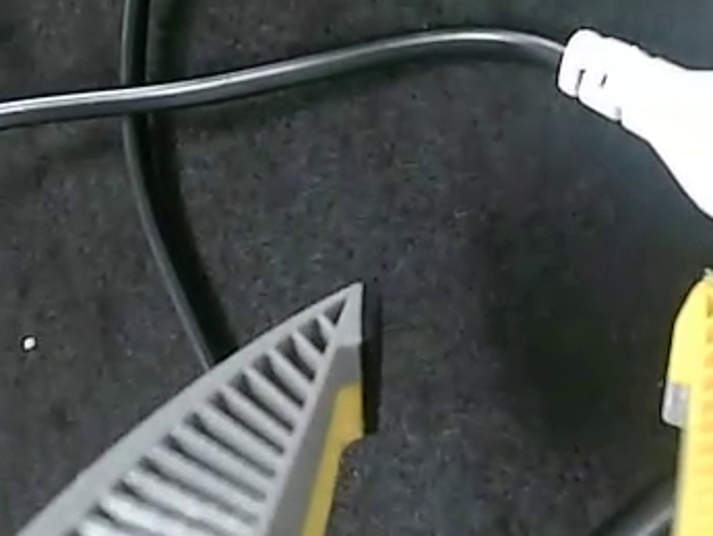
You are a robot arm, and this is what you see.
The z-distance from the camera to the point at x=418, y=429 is 145 millimeters.
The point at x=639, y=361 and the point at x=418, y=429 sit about 35 millimeters from each other.
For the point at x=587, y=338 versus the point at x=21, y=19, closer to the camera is the point at x=587, y=338.
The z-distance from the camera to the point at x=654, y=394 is 130 millimeters.
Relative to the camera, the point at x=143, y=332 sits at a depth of 165 millimeters.
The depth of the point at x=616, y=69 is 123 millimeters.
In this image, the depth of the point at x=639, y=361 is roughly 131 millimeters.
